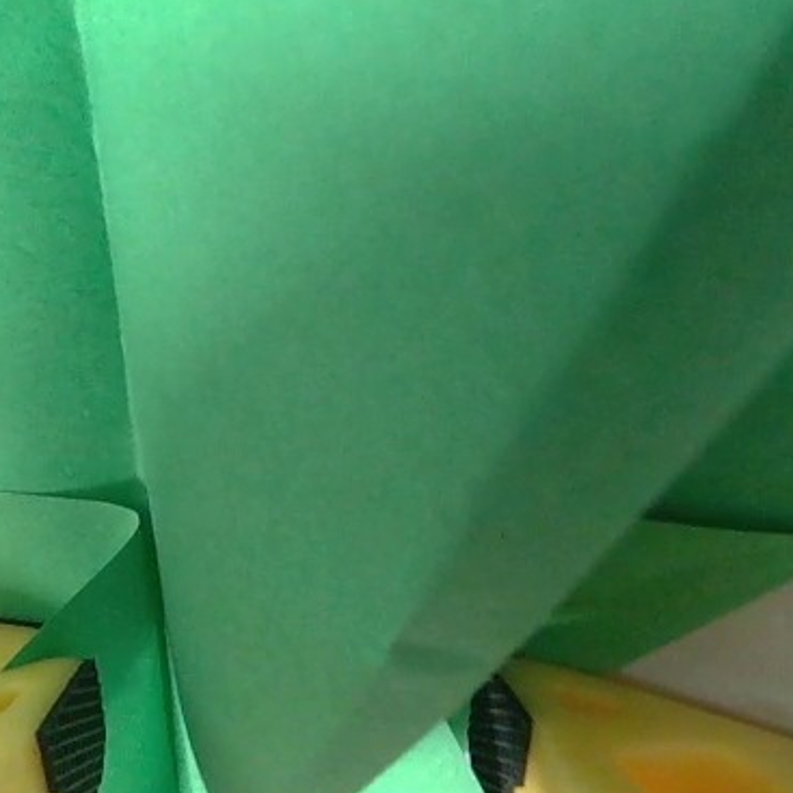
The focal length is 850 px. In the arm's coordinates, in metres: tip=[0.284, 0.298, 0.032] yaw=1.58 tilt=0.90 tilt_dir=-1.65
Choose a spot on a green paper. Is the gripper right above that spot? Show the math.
Green paper: at (502, 154)
Spot straight below the gripper: (289, 699)
Error right in the picture ≈ 0.024 m
Error up in the picture ≈ 0.061 m
Picture right, in the arm's axes = (cos(yaw), sin(yaw)) = (cos(1.58), sin(1.58)) = (-0.009, 1.000)
Picture up, in the arm's axes = (-sin(yaw), cos(yaw)) = (-1.000, -0.009)
Move = error right * picture right + error up * picture up = 0.024 * (-0.009, 1.000) + 0.061 * (-1.000, -0.009) = (-0.061, 0.023) m
Target = tip + move = (0.284, 0.298) + (-0.061, 0.023) = (0.223, 0.321) m
Length of the move = sqrt((-0.061)^2 + 0.023^2) = 0.065 m
Lined up (within 0.02 m)? 0.065 >= 0.02, so no
